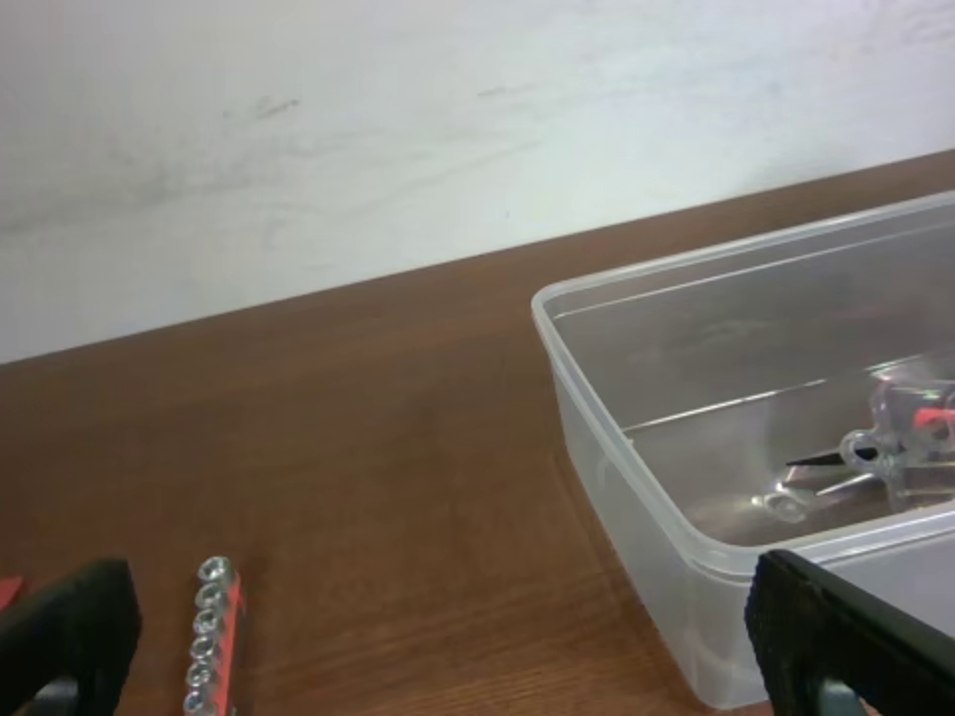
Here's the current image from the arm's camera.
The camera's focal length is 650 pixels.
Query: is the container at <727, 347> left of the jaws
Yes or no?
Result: No
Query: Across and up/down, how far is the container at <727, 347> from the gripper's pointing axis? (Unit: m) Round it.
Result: Right: 0.15 m and down: 0.08 m
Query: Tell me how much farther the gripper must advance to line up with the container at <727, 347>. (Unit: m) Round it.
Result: 0.25 m
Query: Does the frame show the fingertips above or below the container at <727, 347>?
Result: Below
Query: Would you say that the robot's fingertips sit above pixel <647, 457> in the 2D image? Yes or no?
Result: No
